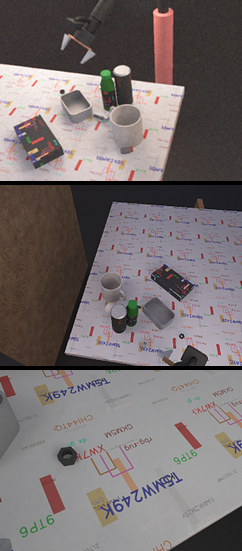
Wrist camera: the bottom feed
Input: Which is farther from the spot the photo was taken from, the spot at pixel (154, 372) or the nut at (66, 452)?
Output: The farther one is the spot at pixel (154, 372).
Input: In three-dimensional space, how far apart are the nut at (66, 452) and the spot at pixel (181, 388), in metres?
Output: roughly 0.170 metres
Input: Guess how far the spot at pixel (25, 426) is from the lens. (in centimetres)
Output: Looks like 23.7 centimetres.
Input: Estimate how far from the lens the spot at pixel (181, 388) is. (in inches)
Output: Its depth is about 11.3 inches.
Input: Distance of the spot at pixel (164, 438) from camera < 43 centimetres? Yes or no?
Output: Yes
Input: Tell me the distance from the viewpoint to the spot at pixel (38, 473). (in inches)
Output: It's roughly 8.2 inches from the lens.
